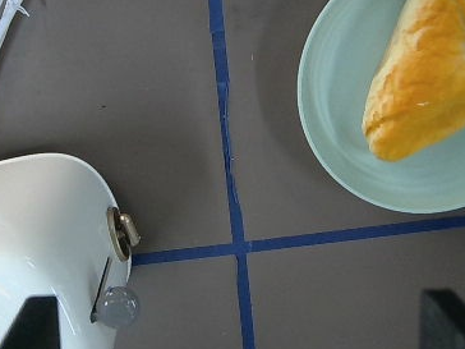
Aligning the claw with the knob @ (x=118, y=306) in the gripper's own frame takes 2 in to the left and 3 in down.
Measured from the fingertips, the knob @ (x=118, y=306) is 7 in away.
